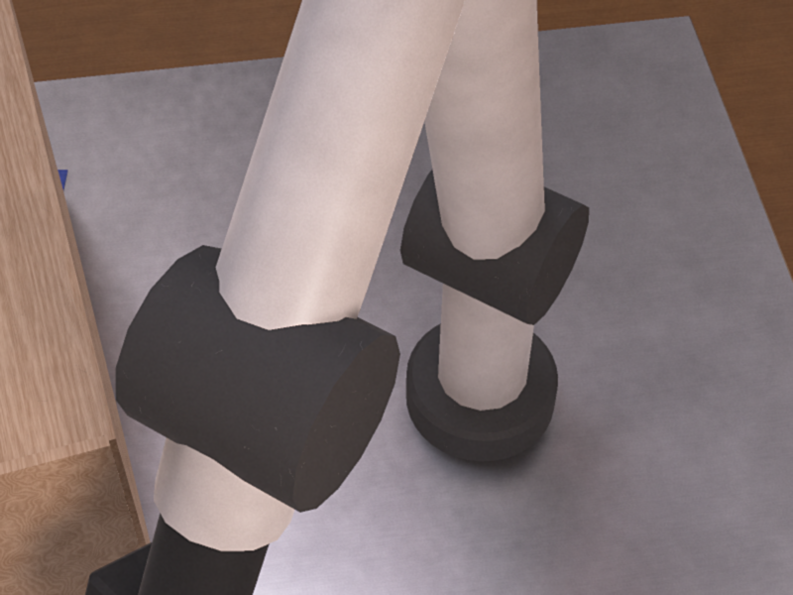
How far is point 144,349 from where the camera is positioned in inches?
22.74

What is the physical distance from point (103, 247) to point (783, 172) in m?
1.147

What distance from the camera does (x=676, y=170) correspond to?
1171mm

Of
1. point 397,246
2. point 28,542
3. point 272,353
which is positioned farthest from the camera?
point 397,246

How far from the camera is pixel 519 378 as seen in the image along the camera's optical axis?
38.65 inches

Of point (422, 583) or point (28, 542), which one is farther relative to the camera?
point (422, 583)

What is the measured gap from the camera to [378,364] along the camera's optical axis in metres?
0.591

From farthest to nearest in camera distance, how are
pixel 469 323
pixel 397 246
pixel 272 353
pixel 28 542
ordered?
1. pixel 397 246
2. pixel 469 323
3. pixel 28 542
4. pixel 272 353

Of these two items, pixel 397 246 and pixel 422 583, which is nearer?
pixel 422 583

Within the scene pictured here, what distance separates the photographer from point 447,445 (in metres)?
1.001

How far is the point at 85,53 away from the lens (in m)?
2.112

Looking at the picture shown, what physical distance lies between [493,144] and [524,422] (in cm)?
29.8

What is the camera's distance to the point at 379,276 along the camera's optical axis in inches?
43.54

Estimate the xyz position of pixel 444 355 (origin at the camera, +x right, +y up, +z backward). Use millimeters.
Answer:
(32, -38, -974)

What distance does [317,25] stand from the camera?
56.2 cm

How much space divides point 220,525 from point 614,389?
495mm

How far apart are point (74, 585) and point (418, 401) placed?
0.291m

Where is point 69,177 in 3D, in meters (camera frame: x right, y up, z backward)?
(-0.259, 0.096, -1.164)

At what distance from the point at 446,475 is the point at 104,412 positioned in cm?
34.6

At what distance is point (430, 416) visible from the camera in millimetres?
993

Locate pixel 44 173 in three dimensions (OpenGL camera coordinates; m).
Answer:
(-0.194, 0.068, -0.806)

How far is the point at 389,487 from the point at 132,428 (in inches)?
7.29
